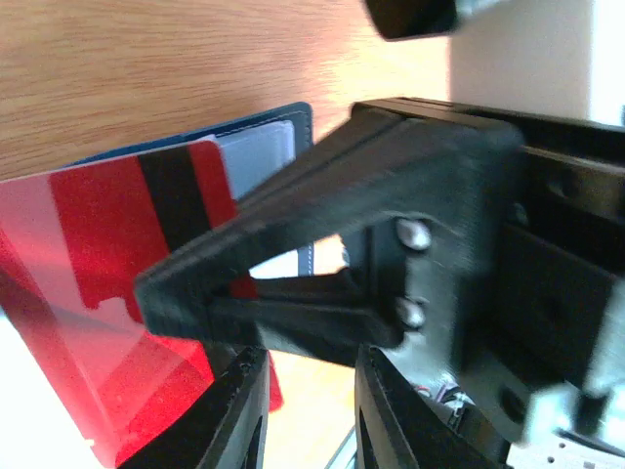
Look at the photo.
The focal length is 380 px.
Input: which one closer to camera, the spot at pixel (610, 198) or the spot at pixel (82, 424)? Format: JSON
Output: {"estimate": "spot at pixel (610, 198)"}
Input: Which one is more in the foreground, the spot at pixel (322, 95) or the spot at pixel (377, 303)? Format: JSON
Output: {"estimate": "spot at pixel (377, 303)"}
Input: From where the camera sits, does the spot at pixel (306, 264) lie nearer than the spot at pixel (296, 127)? Format: JSON
Output: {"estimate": false}
Input: From the viewpoint of this shot, is the spot at pixel (284, 140) under 8 cm away? Format: JSON
Output: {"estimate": false}
Input: I'm wondering how far the spot at pixel (322, 95) is from the spot at pixel (377, 303). Report lengths in centimetres. Format: JSON
Output: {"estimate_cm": 11.3}
Input: Please determine how far apart the spot at pixel (296, 127) and the spot at pixel (284, 140) are. Report lengths in centimetres. Format: JSON
Output: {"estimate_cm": 0.9}
